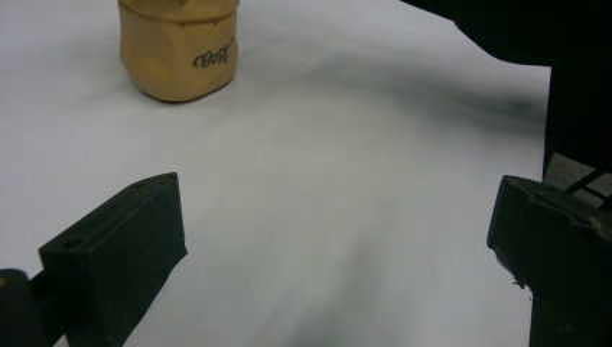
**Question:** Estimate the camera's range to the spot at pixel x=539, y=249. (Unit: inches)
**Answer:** The depth is 2.8 in.

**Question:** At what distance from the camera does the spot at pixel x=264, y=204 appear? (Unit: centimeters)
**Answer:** The camera is 18.5 cm from the spot at pixel x=264, y=204.

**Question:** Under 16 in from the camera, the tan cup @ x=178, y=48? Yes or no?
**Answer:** Yes.

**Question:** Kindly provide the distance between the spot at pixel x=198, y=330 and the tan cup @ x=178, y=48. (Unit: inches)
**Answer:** Somewhere around 6.5 in.

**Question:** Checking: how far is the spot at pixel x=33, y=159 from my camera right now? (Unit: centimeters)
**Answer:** Somewhere near 17.7 cm.

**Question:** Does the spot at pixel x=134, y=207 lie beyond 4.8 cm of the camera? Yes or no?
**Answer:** Yes.

